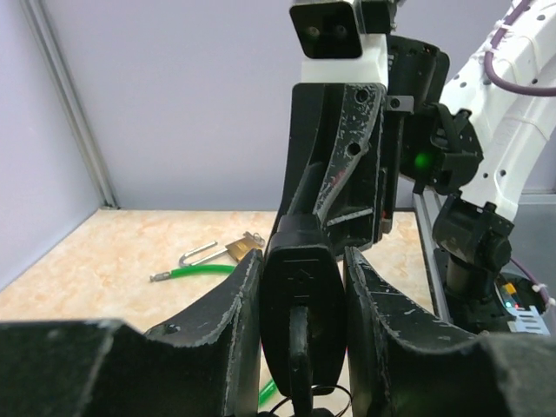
which of the spot at (x=343, y=334) and the spot at (x=510, y=76) does the camera see from farther away
[A] the spot at (x=510, y=76)
[B] the spot at (x=343, y=334)
Answer: A
what's the real distance the spot at (x=134, y=108) to the spot at (x=510, y=76)
[A] 16.8 inches
[B] 28.3 inches
[C] 47.7 inches
Answer: B
Please tell me the depth of the spot at (x=22, y=265) as seen from the camera.
[A] 133.2 inches
[B] 28.6 inches
[C] 61.8 inches
Answer: B
